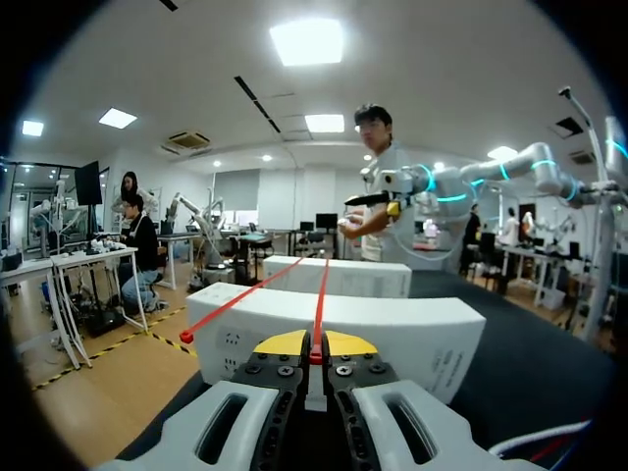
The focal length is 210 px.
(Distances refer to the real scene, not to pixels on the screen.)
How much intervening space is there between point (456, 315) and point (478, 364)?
0.166 meters

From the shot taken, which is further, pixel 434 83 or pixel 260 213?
pixel 260 213

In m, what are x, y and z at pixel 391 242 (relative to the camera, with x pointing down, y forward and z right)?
(0.001, 1.016, 0.367)

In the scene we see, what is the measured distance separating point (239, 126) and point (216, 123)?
0.424 m

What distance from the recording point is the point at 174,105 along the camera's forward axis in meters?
1.872

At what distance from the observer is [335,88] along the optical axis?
2028 mm

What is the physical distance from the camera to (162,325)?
1.425 m

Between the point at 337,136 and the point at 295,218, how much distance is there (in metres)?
2.358

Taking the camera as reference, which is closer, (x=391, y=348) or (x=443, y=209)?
(x=391, y=348)

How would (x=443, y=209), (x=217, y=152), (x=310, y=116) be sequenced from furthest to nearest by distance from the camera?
(x=217, y=152) → (x=310, y=116) → (x=443, y=209)

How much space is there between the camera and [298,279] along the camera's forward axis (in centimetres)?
37.7

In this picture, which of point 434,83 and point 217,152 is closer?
point 434,83

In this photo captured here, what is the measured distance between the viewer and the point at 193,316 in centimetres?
16.3

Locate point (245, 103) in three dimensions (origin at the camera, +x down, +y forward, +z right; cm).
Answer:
(-191.6, 226.5, -100.4)

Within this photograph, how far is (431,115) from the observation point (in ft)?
7.576

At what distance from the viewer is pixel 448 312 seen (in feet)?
0.510

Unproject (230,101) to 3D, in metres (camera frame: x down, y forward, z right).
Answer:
(-1.910, 2.148, -1.199)

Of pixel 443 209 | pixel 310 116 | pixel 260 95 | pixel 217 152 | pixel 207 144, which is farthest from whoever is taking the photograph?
pixel 217 152

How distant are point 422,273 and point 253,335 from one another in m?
0.804

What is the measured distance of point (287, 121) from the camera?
2934mm

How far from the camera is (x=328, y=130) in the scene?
3201mm

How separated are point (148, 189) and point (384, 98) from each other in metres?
4.870

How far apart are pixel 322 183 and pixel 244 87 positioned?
3.375 metres
